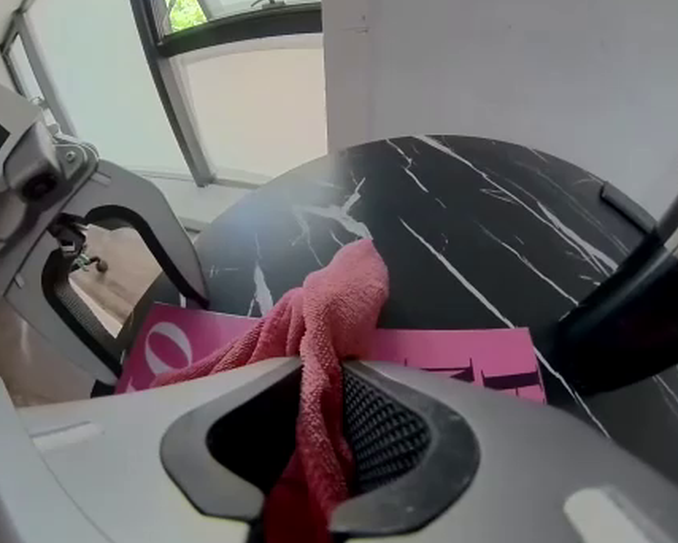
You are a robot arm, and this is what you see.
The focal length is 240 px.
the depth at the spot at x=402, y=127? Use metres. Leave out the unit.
0.545
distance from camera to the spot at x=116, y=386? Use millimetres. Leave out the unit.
111
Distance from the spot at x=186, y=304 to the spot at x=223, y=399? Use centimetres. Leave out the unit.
13.8
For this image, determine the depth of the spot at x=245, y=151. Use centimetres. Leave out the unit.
115.2
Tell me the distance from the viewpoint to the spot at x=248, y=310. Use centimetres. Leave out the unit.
17.6
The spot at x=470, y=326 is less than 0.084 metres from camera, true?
No.
